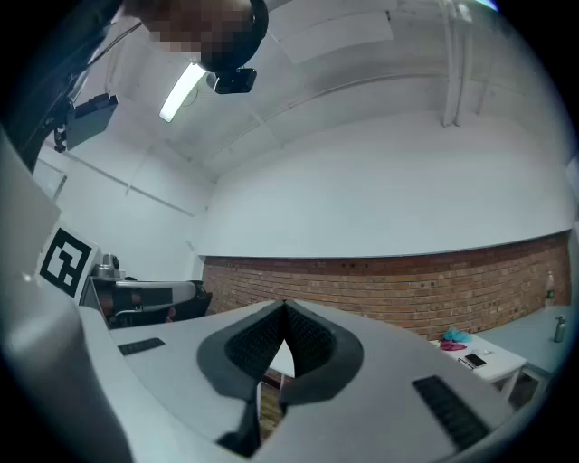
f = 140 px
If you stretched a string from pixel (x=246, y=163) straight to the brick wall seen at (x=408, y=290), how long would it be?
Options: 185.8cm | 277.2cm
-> 277.2cm
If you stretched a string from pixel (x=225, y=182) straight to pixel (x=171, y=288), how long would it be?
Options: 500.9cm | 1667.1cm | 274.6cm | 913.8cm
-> 274.6cm
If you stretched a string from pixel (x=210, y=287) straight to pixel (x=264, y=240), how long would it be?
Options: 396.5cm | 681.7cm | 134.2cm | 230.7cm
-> 134.2cm
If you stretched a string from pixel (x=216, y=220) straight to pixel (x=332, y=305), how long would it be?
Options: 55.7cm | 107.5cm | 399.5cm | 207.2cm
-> 207.2cm
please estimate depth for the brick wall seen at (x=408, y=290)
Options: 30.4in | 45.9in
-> 30.4in
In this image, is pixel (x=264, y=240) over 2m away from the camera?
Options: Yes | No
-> No
